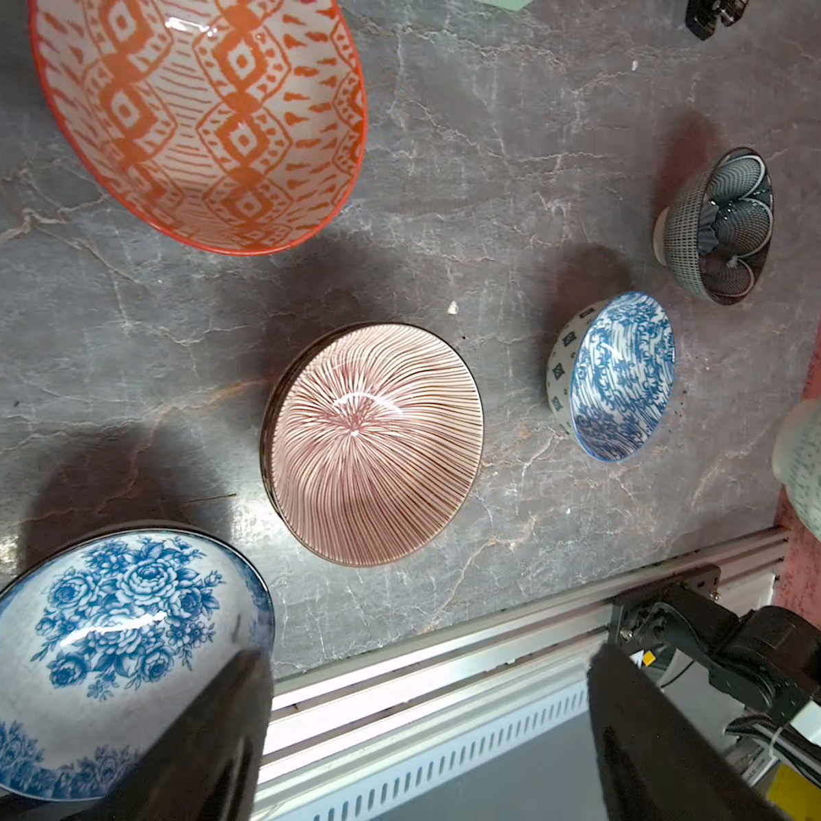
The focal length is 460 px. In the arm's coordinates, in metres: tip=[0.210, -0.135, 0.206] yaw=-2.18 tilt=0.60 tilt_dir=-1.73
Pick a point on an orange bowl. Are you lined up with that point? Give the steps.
Orange bowl: at (207, 98)
Where the gripper would land if it went straight down: (276, 475)
Offset right in the picture ≈ -0.005 m
Offset up in the picture ≈ 0.155 m
Picture right, in the arm's axes = (cos(yaw), sin(yaw)) = (cos(-2.18), sin(-2.18)) = (-0.572, -0.820)
Picture up, in the arm's axes = (-sin(yaw), cos(yaw)) = (0.820, -0.572)
Move = offset right * picture right + offset up * picture up = -0.005 * (-0.572, -0.820) + 0.155 * (0.820, -0.572) = (0.130, -0.085) m
New position = tip + move = (0.210, -0.135) + (0.130, -0.085) = (0.340, -0.220) m
Length of the move = sqrt(0.130^2 + (-0.085)^2) = 0.155 m
Lined up (within 0.02 m)? 0.155 >= 0.02, so no
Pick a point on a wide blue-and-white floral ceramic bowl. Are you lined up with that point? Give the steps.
Wide blue-and-white floral ceramic bowl: at (613, 352)
Where the gripper would land if it went straight down: (276, 475)
Offset right in the picture ≈ 0.290 m
Offset up in the picture ≈ 0.028 m
Picture right, in the arm's axes = (cos(yaw), sin(yaw)) = (cos(-2.18), sin(-2.18)) = (-0.572, -0.820)
Picture up, in the arm's axes = (-sin(yaw), cos(yaw)) = (0.820, -0.572)
Move = offset right * picture right + offset up * picture up = 0.290 * (-0.572, -0.820) + 0.028 * (0.820, -0.572) = (-0.143, -0.254) m
New position = tip + move = (0.210, -0.135) + (-0.143, -0.254) = (0.067, -0.389) m
Length of the move = sqrt((-0.143)^2 + (-0.254)^2) = 0.291 m
Lined up (within 0.02 m)? 0.291 >= 0.02, so no
